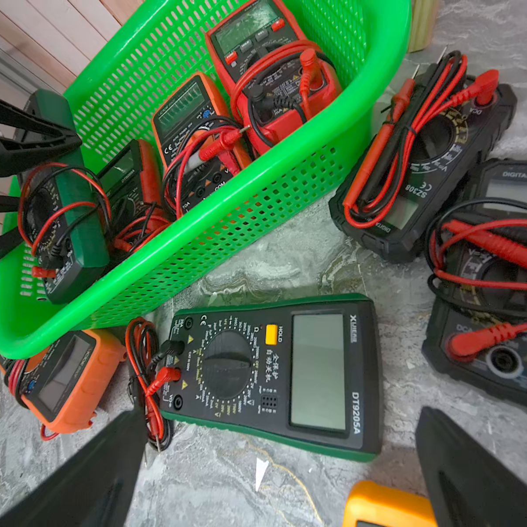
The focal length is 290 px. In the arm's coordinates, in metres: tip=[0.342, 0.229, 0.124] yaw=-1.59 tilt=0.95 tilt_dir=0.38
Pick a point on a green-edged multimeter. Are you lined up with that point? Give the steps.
Green-edged multimeter: pixel (278, 365)
Spot straight below the gripper: (359, 412)
Error right in the image ~ -0.051 m
Error up in the image ~ 0.025 m
Image right, in the arm's axes = (cos(yaw), sin(yaw)) = (cos(-1.59), sin(-1.59)) = (-0.019, -1.000)
Image up, in the arm's axes = (-sin(yaw), cos(yaw)) = (1.000, -0.019)
Move = error right * image right + error up * image up = -0.051 * (-0.019, -1.000) + 0.025 * (1.000, -0.019) = (0.026, 0.051) m
New position = tip + move = (0.342, 0.229) + (0.026, 0.051) = (0.368, 0.280) m
Distance to move = sqrt(0.026**2 + 0.051**2) = 0.057 m
Lined up (within 0.02 m)? 0.057 >= 0.02, so no
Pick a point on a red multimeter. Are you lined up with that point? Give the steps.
Red multimeter: pixel (257, 42)
Spot straight below the gripper: (359, 412)
Error right in the image ~ -0.052 m
Error up in the image ~ 0.269 m
Image right, in the arm's axes = (cos(yaw), sin(yaw)) = (cos(-1.59), sin(-1.59)) = (-0.019, -1.000)
Image up, in the arm's axes = (-sin(yaw), cos(yaw)) = (1.000, -0.019)
Move = error right * image right + error up * image up = -0.052 * (-0.019, -1.000) + 0.269 * (1.000, -0.019) = (0.270, 0.047) m
New position = tip + move = (0.342, 0.229) + (0.270, 0.047) = (0.612, 0.276) m
Distance to move = sqrt(0.270**2 + 0.047**2) = 0.274 m
Lined up (within 0.02 m)? 0.274 >= 0.02, so no
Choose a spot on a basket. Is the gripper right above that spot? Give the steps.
Basket: pixel (155, 52)
Spot straight below the gripper: (359, 412)
Error right in the image ~ -0.173 m
Error up in the image ~ 0.318 m
Image right, in the arm's axes = (cos(yaw), sin(yaw)) = (cos(-1.59), sin(-1.59)) = (-0.019, -1.000)
Image up, in the arm's axes = (-sin(yaw), cos(yaw)) = (1.000, -0.019)
Move = error right * image right + error up * image up = -0.173 * (-0.019, -1.000) + 0.318 * (1.000, -0.019) = (0.321, 0.167) m
New position = tip + move = (0.342, 0.229) + (0.321, 0.167) = (0.663, 0.396) m
Distance to move = sqrt(0.321**2 + 0.167**2) = 0.362 m
Lined up (within 0.02 m)? 0.362 >= 0.02, so no
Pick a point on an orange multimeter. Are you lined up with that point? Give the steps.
Orange multimeter: pixel (61, 383)
Spot straight below the gripper: (359, 412)
Error right in the image ~ -0.260 m
Error up in the image ~ 0.014 m
Image right, in the arm's axes = (cos(yaw), sin(yaw)) = (cos(-1.59), sin(-1.59)) = (-0.019, -1.000)
Image up, in the arm's axes = (-sin(yaw), cos(yaw)) = (1.000, -0.019)
Move = error right * image right + error up * image up = -0.260 * (-0.019, -1.000) + 0.014 * (1.000, -0.019) = (0.019, 0.260) m
New position = tip + move = (0.342, 0.229) + (0.019, 0.260) = (0.361, 0.489) m
Distance to move = sqrt(0.019**2 + 0.260**2) = 0.261 m
Lined up (within 0.02 m)? 0.261 >= 0.02, so no
